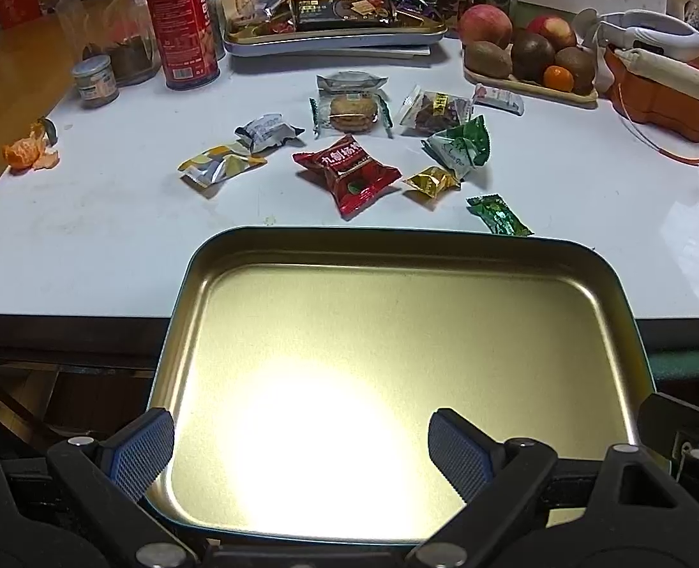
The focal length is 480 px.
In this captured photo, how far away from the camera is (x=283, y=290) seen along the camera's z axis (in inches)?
13.06

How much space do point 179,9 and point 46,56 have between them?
160.6 cm

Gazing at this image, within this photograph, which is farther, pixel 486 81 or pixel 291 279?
pixel 486 81

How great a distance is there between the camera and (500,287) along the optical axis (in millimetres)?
335

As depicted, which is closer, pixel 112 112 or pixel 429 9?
pixel 112 112

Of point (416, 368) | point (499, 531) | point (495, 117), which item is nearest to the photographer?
point (499, 531)

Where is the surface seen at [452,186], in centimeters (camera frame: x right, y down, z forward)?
(9.4, -8.8, 41.9)

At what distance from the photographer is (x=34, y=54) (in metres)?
1.572

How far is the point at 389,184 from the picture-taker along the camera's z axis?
0.419 metres

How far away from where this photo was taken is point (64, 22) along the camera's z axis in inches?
19.48

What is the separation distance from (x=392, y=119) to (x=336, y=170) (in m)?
0.146

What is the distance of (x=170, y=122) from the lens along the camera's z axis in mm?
503

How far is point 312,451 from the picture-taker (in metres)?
0.263

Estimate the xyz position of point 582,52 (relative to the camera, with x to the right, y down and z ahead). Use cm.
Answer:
(31.9, -31.1, 53.3)

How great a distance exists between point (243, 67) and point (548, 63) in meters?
0.405

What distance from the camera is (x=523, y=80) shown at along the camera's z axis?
555 mm

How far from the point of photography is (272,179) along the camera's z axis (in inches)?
16.81

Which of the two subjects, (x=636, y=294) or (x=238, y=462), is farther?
(x=636, y=294)

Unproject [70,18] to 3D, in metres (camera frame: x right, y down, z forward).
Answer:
(-0.365, -0.368, 0.490)

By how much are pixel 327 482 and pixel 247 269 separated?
16.5 centimetres

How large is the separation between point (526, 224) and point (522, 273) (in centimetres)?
7.0

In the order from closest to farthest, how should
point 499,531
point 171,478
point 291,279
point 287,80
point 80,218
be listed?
point 499,531, point 171,478, point 291,279, point 80,218, point 287,80

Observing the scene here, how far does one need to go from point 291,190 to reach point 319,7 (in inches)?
11.96
